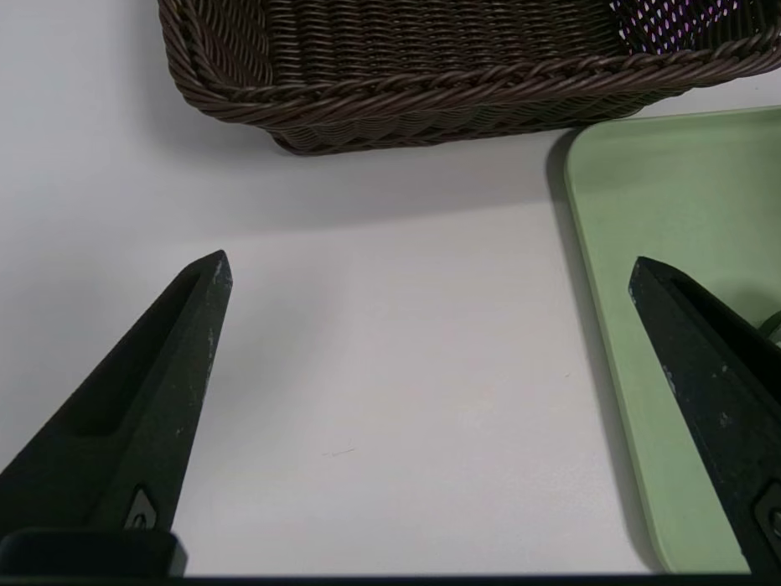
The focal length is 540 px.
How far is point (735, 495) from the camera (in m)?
0.087
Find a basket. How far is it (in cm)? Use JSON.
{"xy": [349, 64], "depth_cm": 34.3}
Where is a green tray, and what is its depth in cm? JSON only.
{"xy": [717, 193], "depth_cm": 33.1}
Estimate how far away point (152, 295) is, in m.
0.305
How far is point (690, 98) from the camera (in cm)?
35.4
